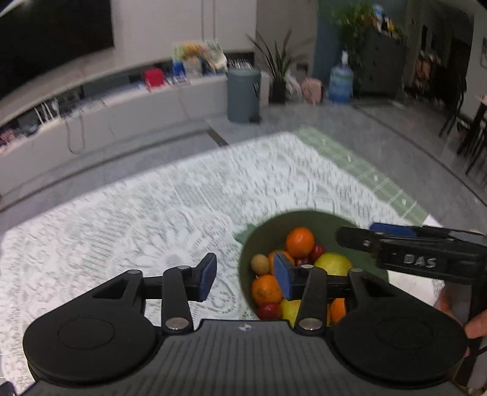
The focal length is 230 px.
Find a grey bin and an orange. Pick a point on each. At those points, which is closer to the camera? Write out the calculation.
Grey bin: pixel (242, 81), depth ≈ 141.4 cm
Orange: pixel (300, 241), depth ≈ 30.9 cm
Compare the depths: 30.9 < 141.4
Closer: orange
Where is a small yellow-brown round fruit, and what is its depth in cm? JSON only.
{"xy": [259, 263], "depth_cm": 29.4}
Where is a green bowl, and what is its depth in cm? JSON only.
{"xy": [264, 238], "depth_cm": 31.0}
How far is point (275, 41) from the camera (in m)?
1.684
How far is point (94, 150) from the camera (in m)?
1.356
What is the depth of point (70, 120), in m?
1.123
